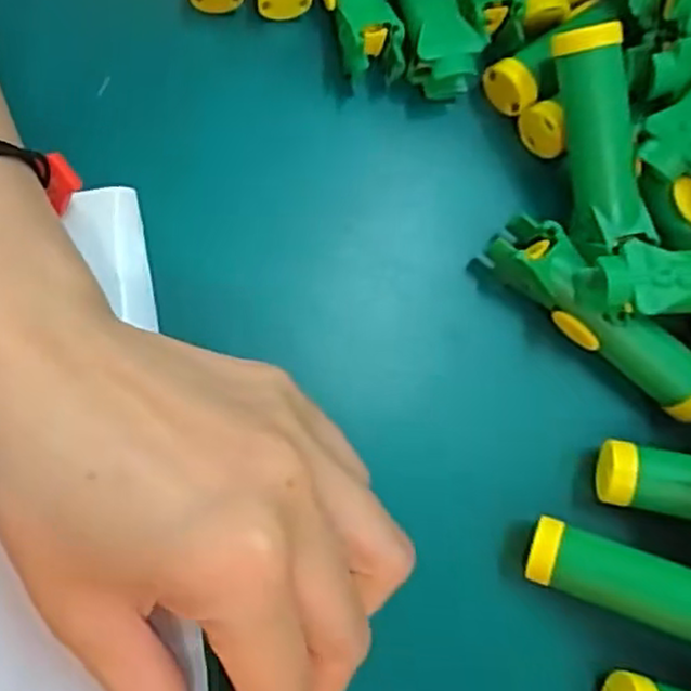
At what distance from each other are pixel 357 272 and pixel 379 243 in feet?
0.05

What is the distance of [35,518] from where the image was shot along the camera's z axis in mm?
172

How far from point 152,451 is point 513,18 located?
0.20 metres

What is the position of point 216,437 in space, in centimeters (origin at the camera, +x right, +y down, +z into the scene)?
(-3.2, 2.1, 18.2)

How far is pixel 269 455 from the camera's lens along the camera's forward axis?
0.18 meters

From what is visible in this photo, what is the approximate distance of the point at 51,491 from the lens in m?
0.17

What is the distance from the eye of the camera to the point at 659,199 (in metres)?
0.28

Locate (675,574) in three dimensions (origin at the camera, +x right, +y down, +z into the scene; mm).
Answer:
(87, 62, 253)

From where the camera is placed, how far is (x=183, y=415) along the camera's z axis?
18.4cm

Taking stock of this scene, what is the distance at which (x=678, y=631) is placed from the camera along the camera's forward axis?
250 mm

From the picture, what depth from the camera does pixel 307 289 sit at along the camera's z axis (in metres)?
0.32

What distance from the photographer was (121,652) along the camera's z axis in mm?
193

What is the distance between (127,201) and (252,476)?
0.12 metres

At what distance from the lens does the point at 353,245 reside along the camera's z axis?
306 mm

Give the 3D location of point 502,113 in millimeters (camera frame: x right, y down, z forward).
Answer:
(52, -85, 293)

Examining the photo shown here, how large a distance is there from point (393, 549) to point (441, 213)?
133 mm

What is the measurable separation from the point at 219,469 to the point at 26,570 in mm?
53
